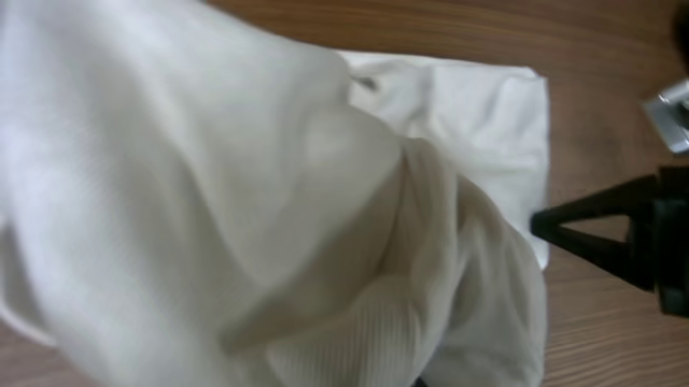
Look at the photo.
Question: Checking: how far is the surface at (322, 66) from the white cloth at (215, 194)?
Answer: 9.7 centimetres

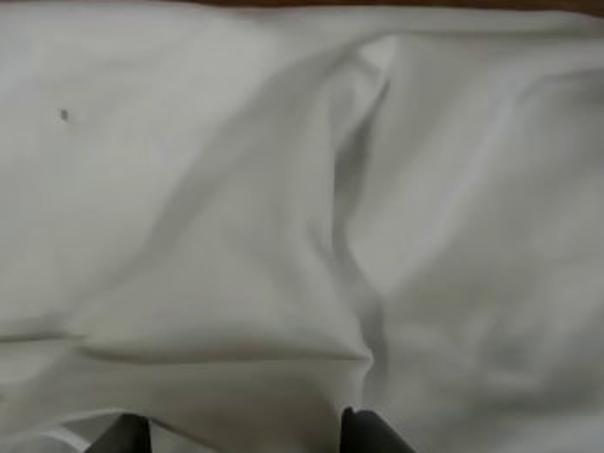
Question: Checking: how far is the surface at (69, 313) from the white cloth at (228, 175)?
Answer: 5.2 centimetres

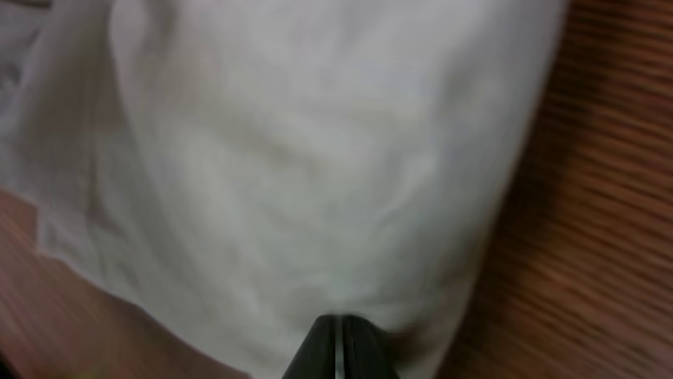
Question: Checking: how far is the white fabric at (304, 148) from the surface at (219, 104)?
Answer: 4.0 centimetres

